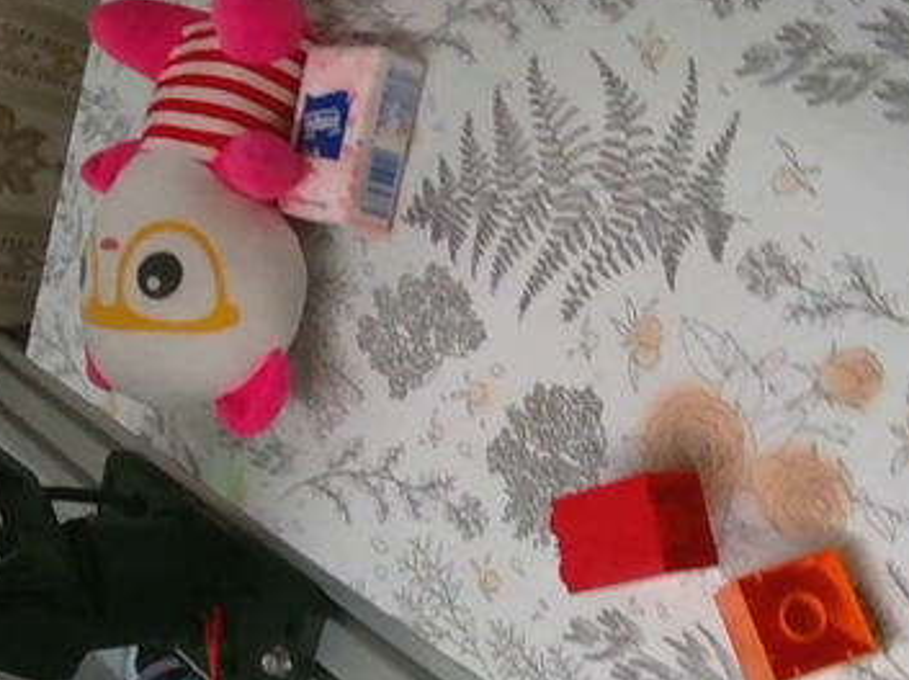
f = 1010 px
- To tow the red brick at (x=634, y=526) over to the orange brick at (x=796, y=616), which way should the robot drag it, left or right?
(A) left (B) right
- B
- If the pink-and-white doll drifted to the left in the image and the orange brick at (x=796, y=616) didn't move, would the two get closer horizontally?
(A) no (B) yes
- A
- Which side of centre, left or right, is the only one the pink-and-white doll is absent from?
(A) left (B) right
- B
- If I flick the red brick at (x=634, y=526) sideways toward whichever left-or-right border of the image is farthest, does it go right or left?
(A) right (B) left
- B
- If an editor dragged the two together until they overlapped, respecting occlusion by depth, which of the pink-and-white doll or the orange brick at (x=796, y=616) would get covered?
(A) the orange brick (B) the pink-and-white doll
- B
